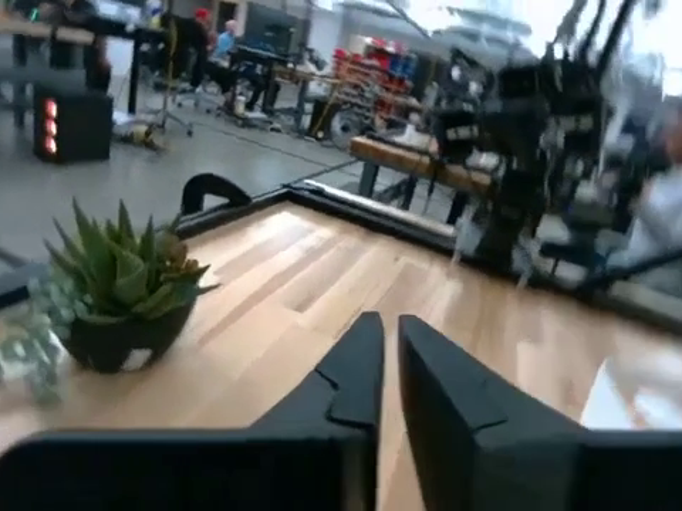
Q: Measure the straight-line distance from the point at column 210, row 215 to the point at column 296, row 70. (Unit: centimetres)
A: 478.9 cm
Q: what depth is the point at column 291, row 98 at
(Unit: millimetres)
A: 5161 mm
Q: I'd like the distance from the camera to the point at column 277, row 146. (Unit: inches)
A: 193.8 in
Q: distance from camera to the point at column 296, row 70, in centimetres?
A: 499.3 cm
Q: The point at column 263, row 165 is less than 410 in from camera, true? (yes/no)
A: yes
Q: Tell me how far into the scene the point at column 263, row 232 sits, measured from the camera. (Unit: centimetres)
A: 66.5 cm
